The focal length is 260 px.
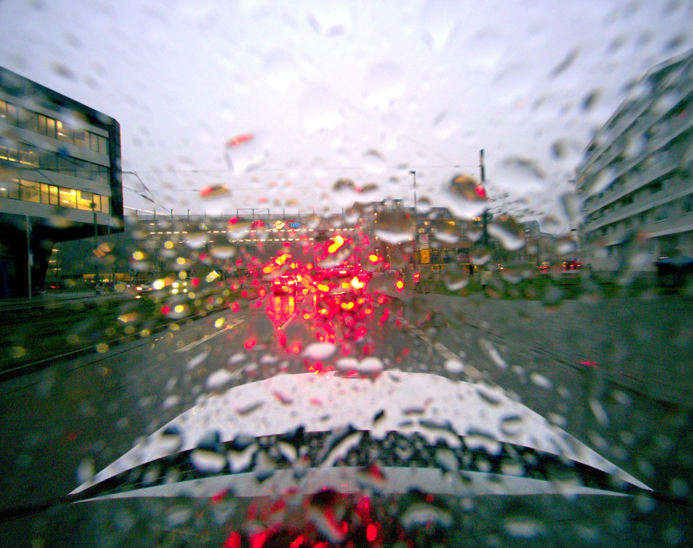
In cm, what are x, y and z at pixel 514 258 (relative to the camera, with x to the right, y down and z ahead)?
(850, -72, 1350)

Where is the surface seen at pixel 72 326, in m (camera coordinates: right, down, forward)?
(-8.86, 1.71, 8.24)

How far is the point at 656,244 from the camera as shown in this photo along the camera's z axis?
2880 cm

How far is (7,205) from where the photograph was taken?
83.2 feet

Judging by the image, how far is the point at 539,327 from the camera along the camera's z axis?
248 inches

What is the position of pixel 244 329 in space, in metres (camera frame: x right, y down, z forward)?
(-3.03, 1.60, 7.37)

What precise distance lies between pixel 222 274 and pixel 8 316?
6469 cm

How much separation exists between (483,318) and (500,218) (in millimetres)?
7788

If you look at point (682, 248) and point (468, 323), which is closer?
point (468, 323)

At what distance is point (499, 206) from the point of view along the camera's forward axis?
13682mm

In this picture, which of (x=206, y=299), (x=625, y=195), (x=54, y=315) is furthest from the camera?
(x=625, y=195)

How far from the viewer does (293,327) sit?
7691 mm

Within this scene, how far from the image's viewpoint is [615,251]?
38282 mm

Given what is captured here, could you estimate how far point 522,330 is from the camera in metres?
6.30

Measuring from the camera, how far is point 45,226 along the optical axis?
31432 millimetres

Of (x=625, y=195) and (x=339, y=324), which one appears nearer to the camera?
(x=339, y=324)

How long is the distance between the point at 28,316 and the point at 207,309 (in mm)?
8765

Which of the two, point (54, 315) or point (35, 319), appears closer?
point (35, 319)

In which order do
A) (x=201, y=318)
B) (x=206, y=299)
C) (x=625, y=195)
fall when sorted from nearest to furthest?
1. (x=201, y=318)
2. (x=206, y=299)
3. (x=625, y=195)

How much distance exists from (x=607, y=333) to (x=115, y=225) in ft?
147

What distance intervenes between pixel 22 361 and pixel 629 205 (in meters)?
48.8

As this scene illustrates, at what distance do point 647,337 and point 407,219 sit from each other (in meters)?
13.1

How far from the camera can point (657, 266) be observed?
45.8 ft
